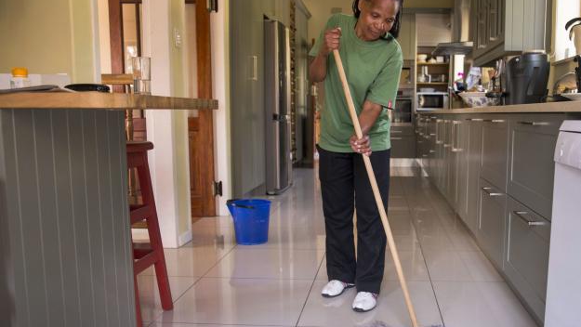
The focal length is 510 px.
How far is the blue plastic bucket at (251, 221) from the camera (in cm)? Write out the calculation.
Endpoints: (248, 198), (248, 245)
Actual span ≈ 29.1 cm
Apparent span = 245 − 198 = 47 px
Depth = focal length × actual span ÷ apparent span = 510 × 29.1 ÷ 47 = 315.8 cm
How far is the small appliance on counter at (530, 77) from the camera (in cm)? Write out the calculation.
Endpoints: (528, 51), (528, 103)
Actual span ≈ 29.1 cm
Apparent span = 103 − 51 = 52 px
Depth = focal length × actual span ÷ apparent span = 510 × 29.1 ÷ 52 = 285.4 cm
